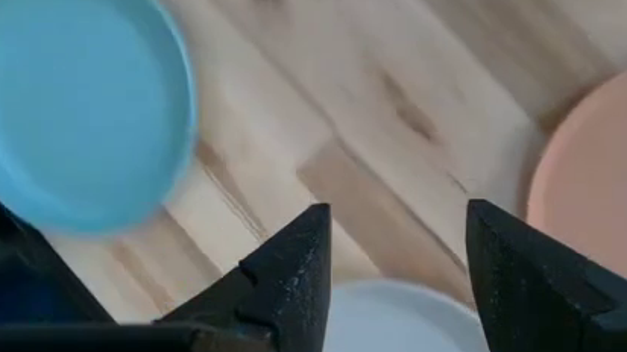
Prompt: Tell me the distance between the camera and the spot at [284, 284].
[A] 70 mm [B] 128 mm
Response: [A]

Prompt: Is the spot at [456, 164] less than 160 mm out from the lens?
[A] No [B] Yes
Response: [A]

Prompt: quick q: the spot at [395, 307] under 770 mm from the cam?
[A] No [B] Yes
Response: [B]

